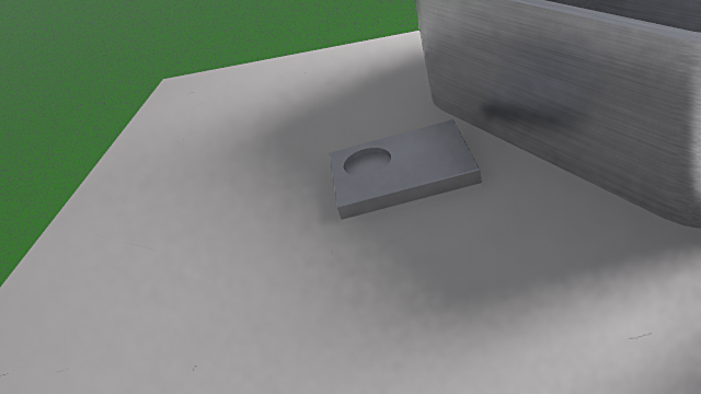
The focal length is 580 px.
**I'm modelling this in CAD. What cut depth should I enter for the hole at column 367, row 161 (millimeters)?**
4

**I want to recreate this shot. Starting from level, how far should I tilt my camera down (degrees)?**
36

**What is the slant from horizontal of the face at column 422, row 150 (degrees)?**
0

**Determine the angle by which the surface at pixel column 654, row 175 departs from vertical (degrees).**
0

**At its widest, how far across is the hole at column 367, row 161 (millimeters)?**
29

